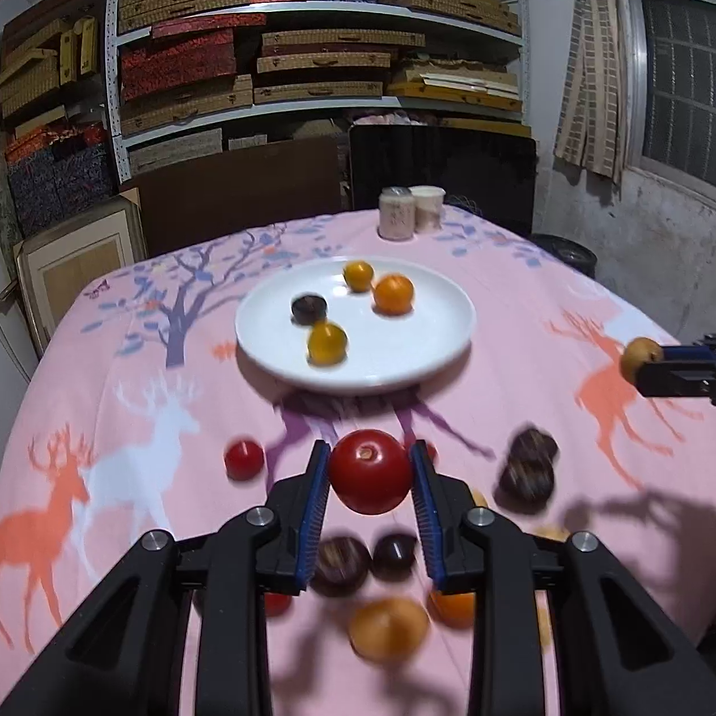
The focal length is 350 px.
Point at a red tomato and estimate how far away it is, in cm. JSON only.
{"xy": [368, 471], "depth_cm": 10.3}
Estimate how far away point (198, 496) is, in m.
0.230
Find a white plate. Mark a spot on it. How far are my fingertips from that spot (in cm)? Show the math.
Where the fingertips would meet: at (367, 456), depth: about 13.1 cm
White plate: at (390, 351), depth: about 35.3 cm
Forward = object depth - fingertip depth = 35.3 - 13.1 = 22.2 cm
Right of the fingertips: about 2.3 cm
Down from the fingertips: about -4.9 cm
Straight-line distance = sqrt(forward^2 + right^2 + down^2) = sqrt(22.2^2 + 2.3^2 + (-4.9)^2) = 22.9 cm
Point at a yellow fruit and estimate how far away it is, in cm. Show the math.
Pixel: (327, 341)
Edge pixels: (327, 322), (327, 365)
Size in the image = 365 - 322 = 43 px
True size: about 4.0 cm
Depth = focal length * true size / size in the image = 350 * 4.0 / 43 = 32.6 cm
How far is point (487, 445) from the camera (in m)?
0.270
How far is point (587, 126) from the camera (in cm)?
103.1
